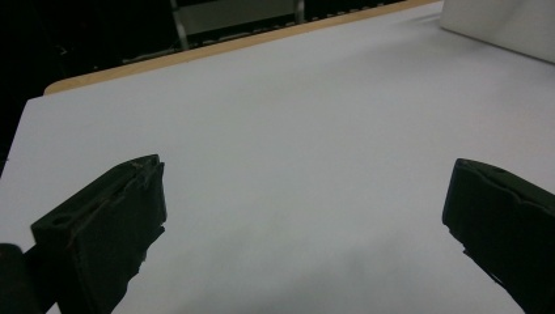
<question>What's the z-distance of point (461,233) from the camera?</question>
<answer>Approximately 8.3cm.</answer>
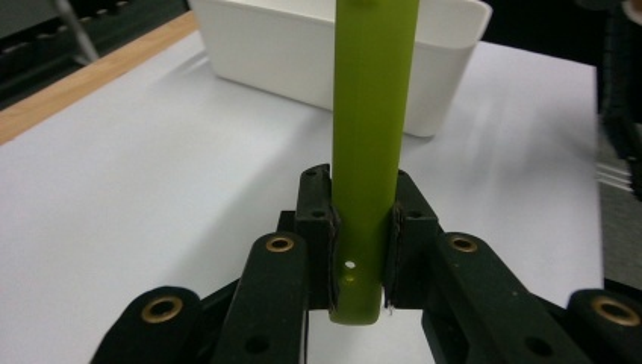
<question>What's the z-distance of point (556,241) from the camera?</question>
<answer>Approximately 24.0cm.</answer>
